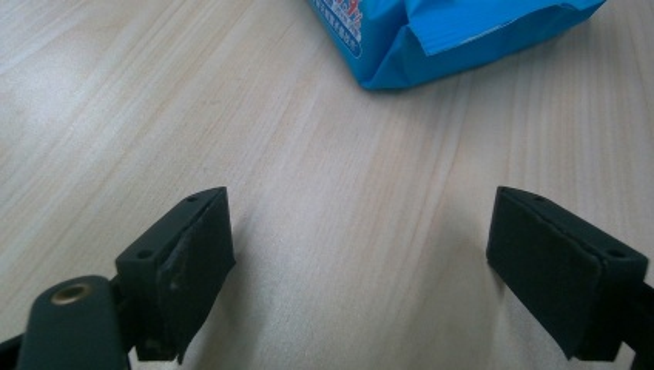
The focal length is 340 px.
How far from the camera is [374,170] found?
120mm

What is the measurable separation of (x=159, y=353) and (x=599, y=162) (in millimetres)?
151

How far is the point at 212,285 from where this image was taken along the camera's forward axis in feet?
0.258

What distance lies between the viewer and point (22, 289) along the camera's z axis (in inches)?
3.86

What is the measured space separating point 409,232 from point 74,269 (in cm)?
10.4

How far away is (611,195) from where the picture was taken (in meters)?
0.117

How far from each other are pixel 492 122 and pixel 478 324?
0.253 ft

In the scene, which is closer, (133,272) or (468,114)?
(133,272)

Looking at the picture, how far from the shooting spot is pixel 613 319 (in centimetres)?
6.2

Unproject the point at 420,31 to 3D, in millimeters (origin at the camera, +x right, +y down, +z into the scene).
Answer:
(31, -52, 112)

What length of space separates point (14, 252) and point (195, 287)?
77 millimetres

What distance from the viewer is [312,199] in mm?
114

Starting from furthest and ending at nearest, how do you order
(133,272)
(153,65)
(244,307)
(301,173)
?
(153,65) > (301,173) > (244,307) > (133,272)

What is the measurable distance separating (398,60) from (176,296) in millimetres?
103

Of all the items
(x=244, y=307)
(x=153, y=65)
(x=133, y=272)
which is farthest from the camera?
(x=153, y=65)

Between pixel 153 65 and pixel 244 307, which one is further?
pixel 153 65

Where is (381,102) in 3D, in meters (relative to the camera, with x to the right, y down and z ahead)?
(0.022, -0.033, 0.135)

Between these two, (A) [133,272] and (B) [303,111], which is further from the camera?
(B) [303,111]

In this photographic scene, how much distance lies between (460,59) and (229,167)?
9.7 cm

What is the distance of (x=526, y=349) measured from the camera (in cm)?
9.2

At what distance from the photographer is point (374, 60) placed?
4.99 inches

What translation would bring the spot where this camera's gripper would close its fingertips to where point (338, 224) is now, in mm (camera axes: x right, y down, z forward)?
(-6, 5, -4)

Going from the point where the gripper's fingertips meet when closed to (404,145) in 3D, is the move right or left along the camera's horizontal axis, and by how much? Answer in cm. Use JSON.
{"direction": "right", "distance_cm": 1.9}

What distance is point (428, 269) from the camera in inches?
4.06

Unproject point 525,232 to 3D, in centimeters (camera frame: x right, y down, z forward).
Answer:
(4.6, 1.1, 7.8)

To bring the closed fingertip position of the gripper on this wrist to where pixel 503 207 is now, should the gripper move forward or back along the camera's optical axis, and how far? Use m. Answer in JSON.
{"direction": "back", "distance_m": 0.028}

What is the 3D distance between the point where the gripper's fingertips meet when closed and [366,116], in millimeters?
39
